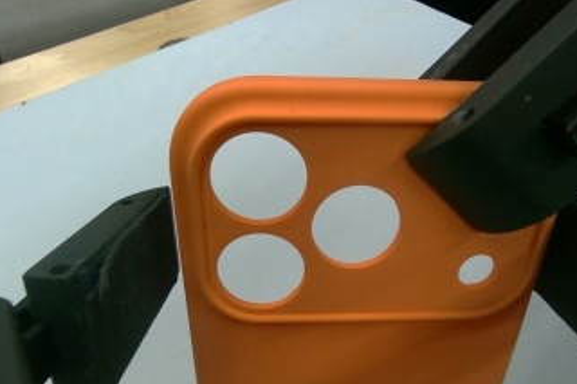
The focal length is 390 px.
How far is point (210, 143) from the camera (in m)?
0.066
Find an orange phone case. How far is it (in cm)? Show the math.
Pixel: (386, 339)
Edges: (181, 246), (543, 246)
Apparent size = 543 - 181 = 362 px
Physical size ≈ 7.0 cm
Distance = focal length · physical size / apparent size = 390 · 7.0 / 362 = 7.5 cm
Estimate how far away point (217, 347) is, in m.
0.085
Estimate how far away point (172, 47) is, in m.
0.359
